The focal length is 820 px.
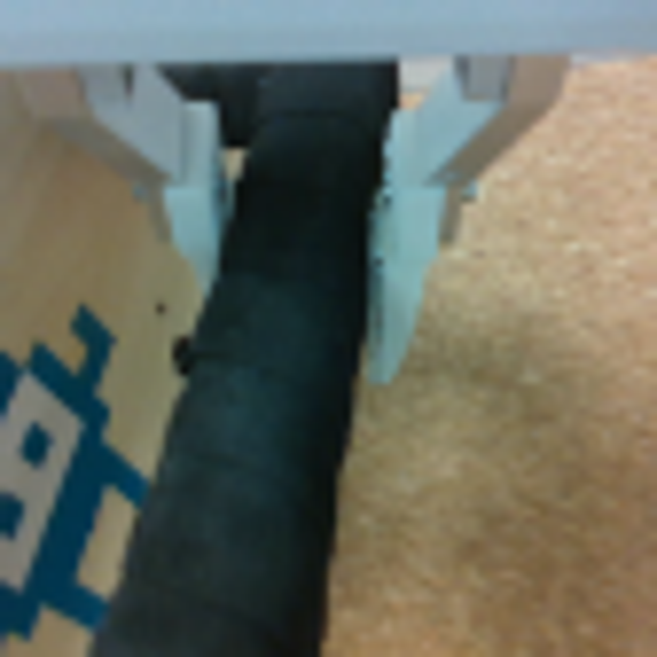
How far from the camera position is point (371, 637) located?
0.842 feet

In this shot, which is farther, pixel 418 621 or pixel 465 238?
pixel 465 238

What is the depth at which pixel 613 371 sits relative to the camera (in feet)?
0.928

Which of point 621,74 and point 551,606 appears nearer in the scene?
point 551,606

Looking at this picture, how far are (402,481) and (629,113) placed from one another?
18.5 centimetres

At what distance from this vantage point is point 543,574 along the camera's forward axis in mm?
252

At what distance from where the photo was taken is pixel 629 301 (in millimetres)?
297

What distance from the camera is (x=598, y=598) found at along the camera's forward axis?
243mm

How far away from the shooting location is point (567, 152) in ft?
1.133

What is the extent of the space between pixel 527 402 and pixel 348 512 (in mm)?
73

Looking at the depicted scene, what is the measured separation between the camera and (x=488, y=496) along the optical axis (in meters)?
0.271

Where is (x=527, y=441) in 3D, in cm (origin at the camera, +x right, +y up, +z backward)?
(6.4, -3.8, -27.8)

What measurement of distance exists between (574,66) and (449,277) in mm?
122

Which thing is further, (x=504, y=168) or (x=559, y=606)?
(x=504, y=168)

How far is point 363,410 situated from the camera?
0.304m

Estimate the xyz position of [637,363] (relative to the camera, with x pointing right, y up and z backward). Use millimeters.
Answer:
(103, -12, -282)

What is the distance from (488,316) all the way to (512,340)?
1.4 cm

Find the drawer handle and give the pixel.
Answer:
(277,434)
